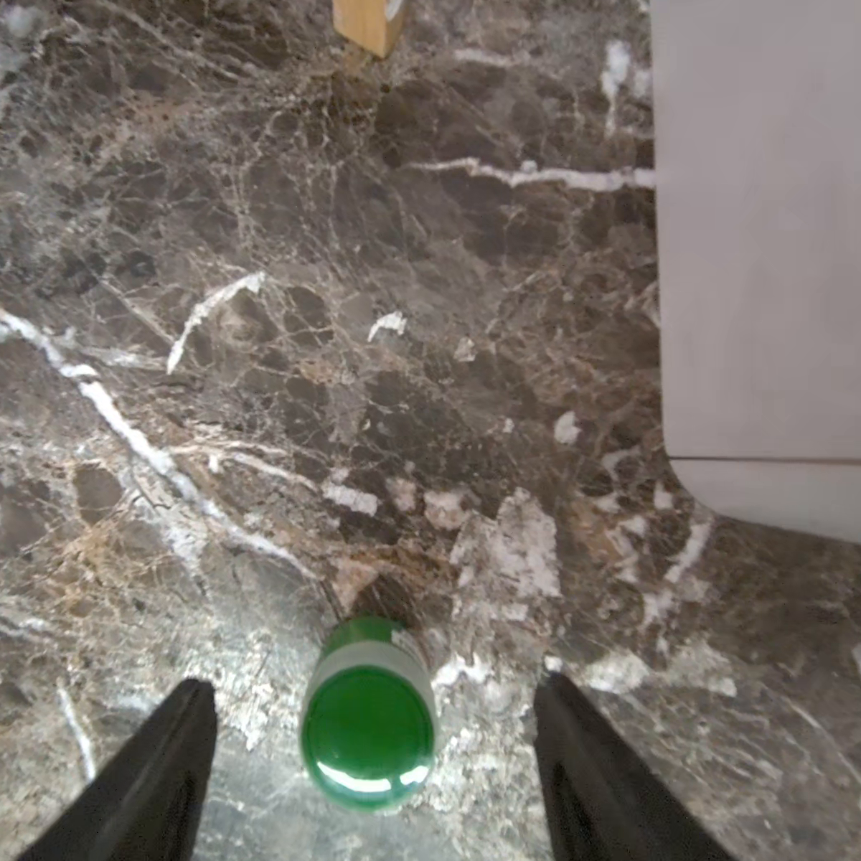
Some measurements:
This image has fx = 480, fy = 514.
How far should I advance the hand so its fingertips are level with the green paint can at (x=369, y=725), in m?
0.009

